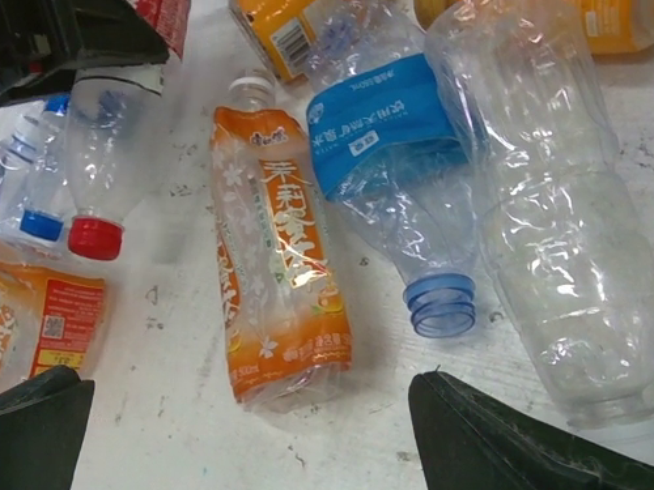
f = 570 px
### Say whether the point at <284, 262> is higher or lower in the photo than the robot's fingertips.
In the photo, the point at <284, 262> appears higher than the robot's fingertips.

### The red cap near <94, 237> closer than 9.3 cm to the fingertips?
no

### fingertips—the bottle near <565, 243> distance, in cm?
That's about 14.8 cm.

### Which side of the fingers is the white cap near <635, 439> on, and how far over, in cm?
Just about 14.5 cm right.

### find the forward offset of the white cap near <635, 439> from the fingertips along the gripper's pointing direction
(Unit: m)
0.016 m or so.

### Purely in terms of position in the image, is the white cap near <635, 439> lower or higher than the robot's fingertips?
In the image, the white cap near <635, 439> appears lower than the robot's fingertips.

